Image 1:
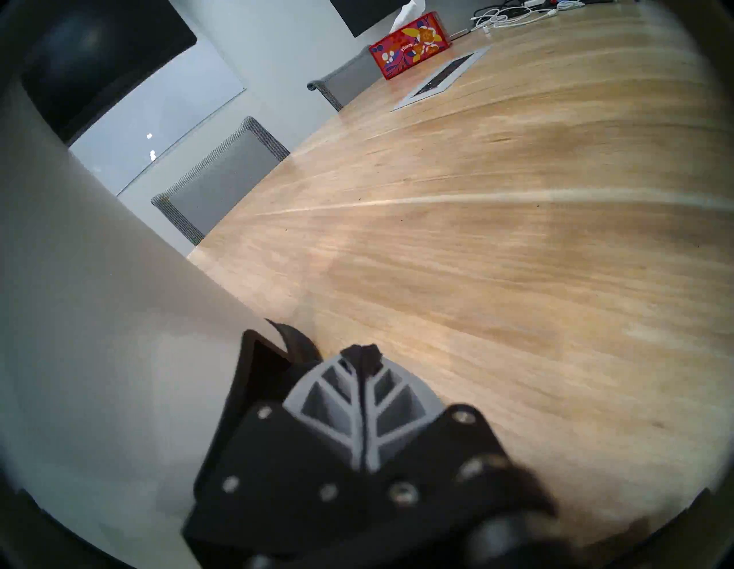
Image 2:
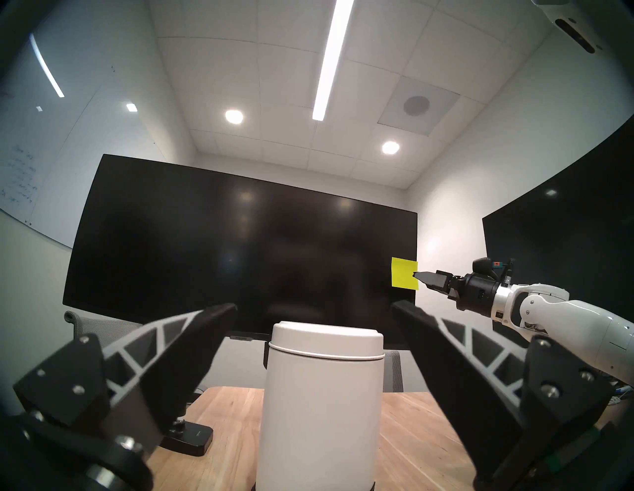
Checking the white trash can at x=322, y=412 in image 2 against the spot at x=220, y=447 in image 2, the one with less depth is the white trash can at x=322, y=412 in image 2.
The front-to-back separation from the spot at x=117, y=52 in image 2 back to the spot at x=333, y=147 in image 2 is 1.62m.
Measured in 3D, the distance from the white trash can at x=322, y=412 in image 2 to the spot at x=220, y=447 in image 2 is 0.32m.
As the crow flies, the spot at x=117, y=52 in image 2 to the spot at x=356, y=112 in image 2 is 2.13m.
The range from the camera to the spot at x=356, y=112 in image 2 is 2.35m.
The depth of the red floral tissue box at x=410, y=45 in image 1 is 0.76m.
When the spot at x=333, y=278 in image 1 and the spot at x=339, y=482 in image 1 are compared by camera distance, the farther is the spot at x=333, y=278 in image 1.
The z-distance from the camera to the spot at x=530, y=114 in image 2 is 1.42m.
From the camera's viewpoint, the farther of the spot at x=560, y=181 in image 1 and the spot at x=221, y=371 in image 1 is the spot at x=560, y=181 in image 1.
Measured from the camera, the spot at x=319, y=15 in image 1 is 1.65m away.
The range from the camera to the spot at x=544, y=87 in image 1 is 0.23m.
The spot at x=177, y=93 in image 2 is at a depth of 2.30m.
